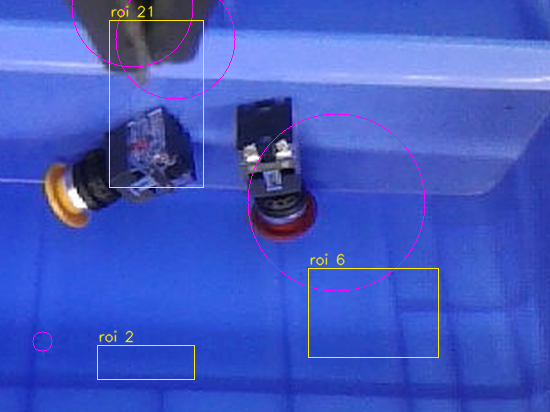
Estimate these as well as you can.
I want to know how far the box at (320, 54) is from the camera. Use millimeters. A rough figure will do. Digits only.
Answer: 191
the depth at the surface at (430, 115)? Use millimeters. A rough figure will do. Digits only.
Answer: 487
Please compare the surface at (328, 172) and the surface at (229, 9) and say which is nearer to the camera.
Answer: surface at (229, 9)
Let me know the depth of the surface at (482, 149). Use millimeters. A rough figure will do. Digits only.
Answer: 515
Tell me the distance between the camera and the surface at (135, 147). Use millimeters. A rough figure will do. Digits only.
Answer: 462
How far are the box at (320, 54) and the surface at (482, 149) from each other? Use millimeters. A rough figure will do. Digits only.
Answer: 341
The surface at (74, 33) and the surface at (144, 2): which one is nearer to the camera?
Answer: surface at (144, 2)
